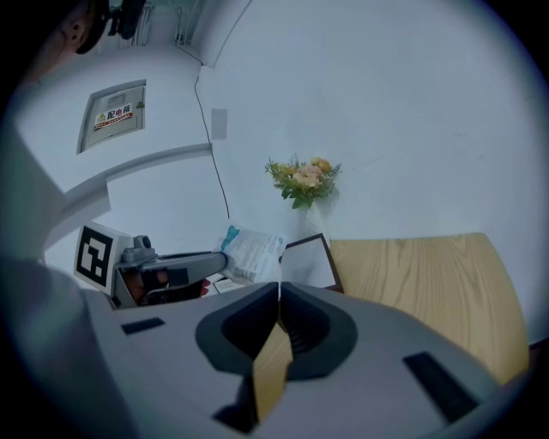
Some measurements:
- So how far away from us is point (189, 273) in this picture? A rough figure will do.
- Its depth is about 13 centimetres.
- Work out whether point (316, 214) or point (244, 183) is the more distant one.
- That's point (244, 183).
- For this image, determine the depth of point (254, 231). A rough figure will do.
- Somewhere near 20 centimetres.
